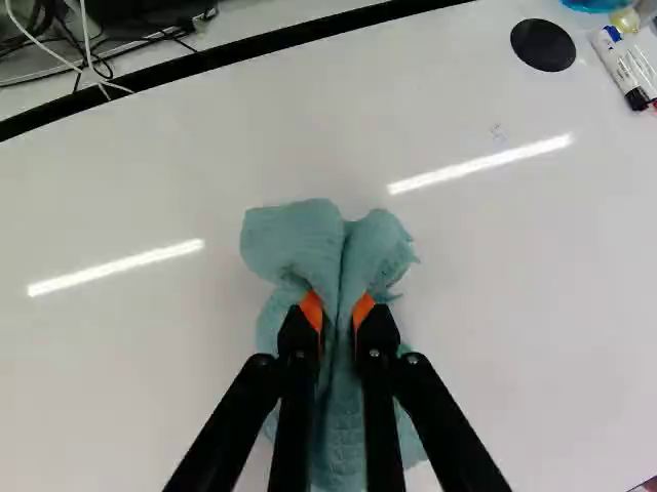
Operator: distance from camera to the green cloth towel at pixel (339, 247) in centimetres?
Robot: 14.4 centimetres
Operator: The spot at (361, 360) or the spot at (321, 38): which one is farther away from the camera?
Robot: the spot at (321, 38)
Operator: At what distance from the camera does the spot at (201, 14) appear in centimetres?
Robot: 30.7 centimetres
